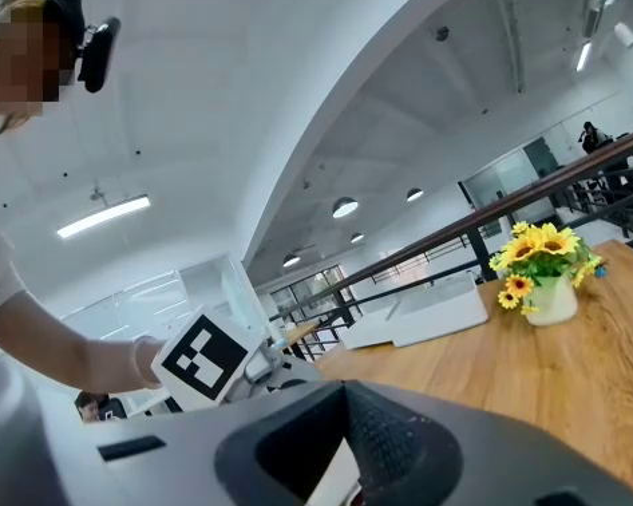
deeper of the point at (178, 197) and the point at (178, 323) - The point at (178, 197)
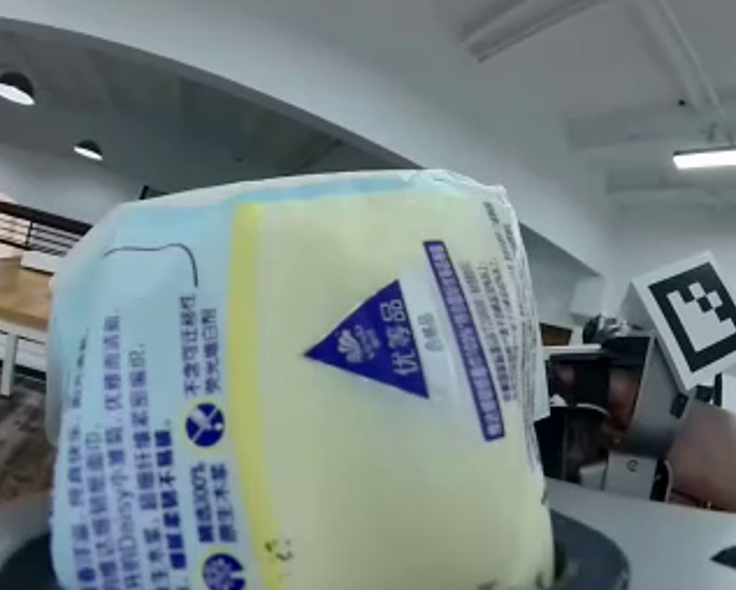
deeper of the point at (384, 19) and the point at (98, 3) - The point at (384, 19)
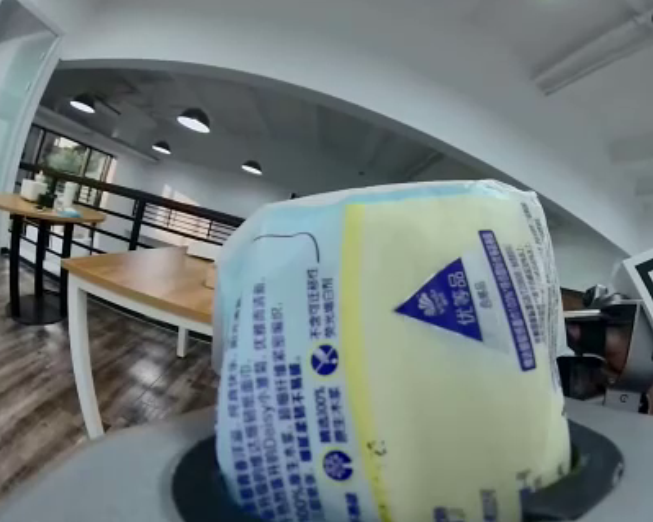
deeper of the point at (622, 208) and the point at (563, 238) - The point at (563, 238)
